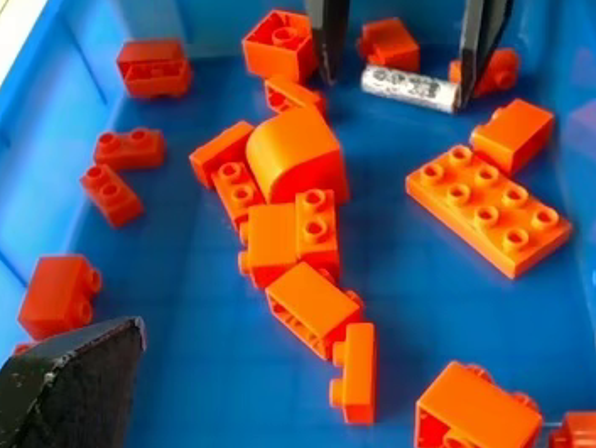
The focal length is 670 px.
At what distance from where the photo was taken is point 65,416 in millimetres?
70

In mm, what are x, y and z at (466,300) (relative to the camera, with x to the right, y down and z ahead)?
(60, 27, 236)

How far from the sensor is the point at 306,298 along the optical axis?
227 mm

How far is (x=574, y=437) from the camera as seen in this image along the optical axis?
0.182m

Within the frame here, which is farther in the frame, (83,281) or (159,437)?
(83,281)

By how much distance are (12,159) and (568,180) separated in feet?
0.695

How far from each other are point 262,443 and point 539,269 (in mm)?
118

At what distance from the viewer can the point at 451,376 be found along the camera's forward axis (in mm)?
185

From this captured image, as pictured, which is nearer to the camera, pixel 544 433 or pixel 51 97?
pixel 544 433

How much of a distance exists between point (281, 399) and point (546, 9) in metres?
0.210

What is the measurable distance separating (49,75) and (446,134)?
0.558ft

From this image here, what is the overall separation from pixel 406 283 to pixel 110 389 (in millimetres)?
173

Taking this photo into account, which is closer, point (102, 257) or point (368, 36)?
point (102, 257)

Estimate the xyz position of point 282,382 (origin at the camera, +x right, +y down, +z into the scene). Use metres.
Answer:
(-0.005, 0.054, 0.223)

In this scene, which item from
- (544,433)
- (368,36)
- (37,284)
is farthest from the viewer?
(368,36)

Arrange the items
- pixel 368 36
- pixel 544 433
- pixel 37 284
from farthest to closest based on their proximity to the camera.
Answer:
pixel 368 36
pixel 37 284
pixel 544 433

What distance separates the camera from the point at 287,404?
218 mm

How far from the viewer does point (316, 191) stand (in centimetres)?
25.1

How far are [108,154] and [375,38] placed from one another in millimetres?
137

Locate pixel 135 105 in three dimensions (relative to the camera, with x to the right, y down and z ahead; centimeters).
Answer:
(-8.0, -5.8, 33.9)

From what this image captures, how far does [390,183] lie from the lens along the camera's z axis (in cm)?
28.0

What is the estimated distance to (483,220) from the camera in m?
0.244

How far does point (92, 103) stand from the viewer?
0.317m
